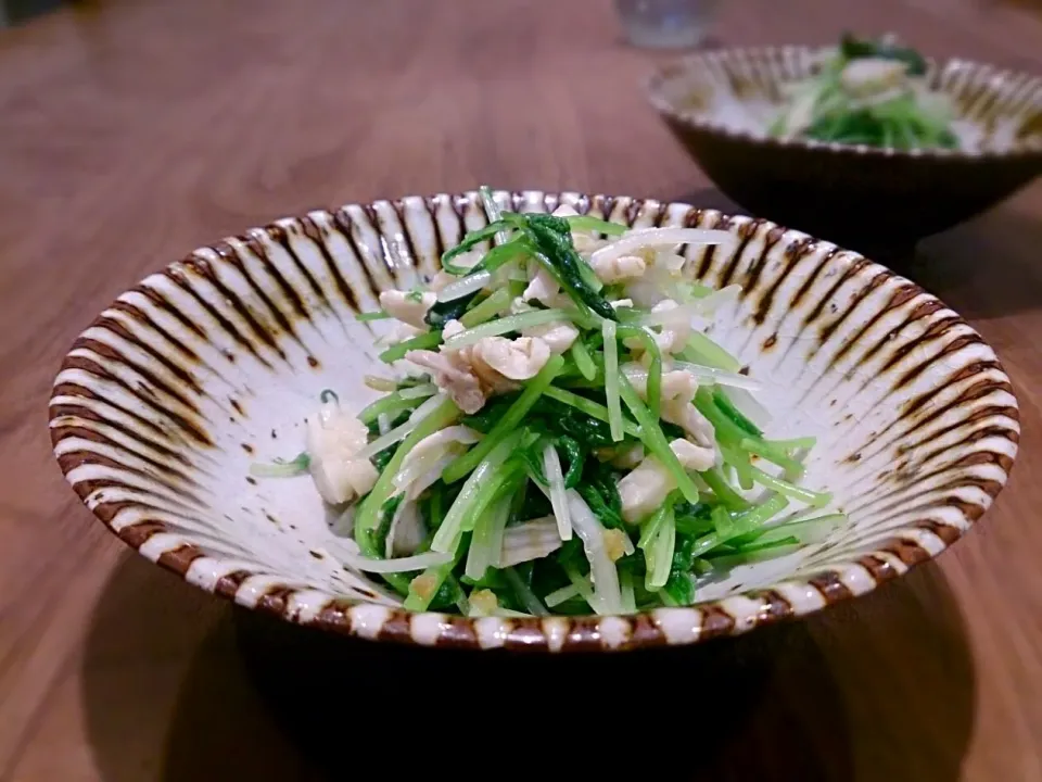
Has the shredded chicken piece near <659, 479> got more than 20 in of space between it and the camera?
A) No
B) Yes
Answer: A)
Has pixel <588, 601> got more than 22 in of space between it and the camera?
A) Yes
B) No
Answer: B)
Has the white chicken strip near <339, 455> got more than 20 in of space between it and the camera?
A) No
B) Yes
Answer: A)
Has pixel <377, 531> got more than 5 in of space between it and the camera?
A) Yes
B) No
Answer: A)
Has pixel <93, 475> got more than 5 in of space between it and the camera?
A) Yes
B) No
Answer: A)
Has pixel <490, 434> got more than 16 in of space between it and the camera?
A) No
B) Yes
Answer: A)
